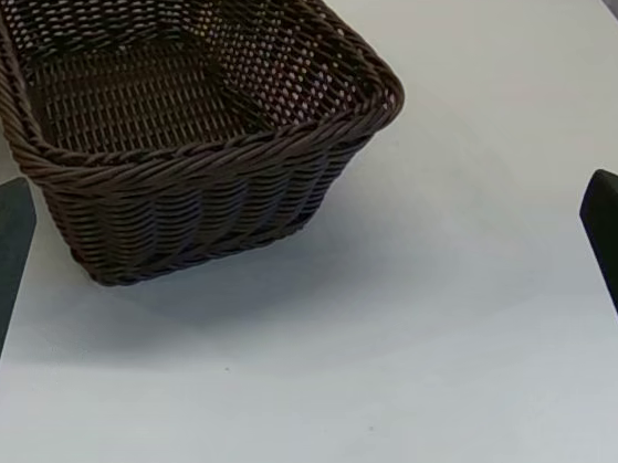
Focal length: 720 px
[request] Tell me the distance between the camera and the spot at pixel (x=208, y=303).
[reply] 36.7 centimeters.
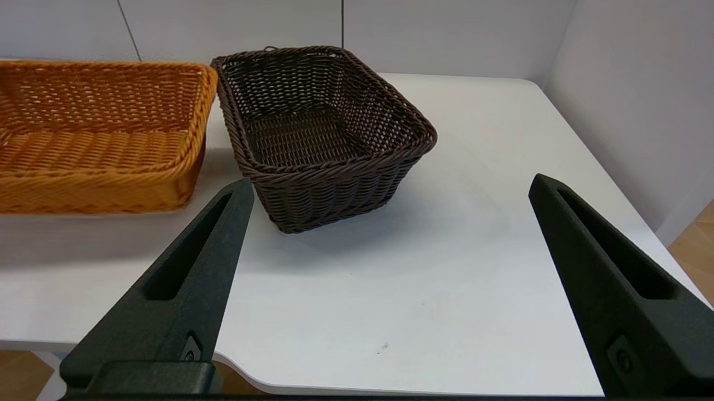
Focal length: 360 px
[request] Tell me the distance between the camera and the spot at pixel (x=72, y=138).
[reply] 49.1 centimeters.
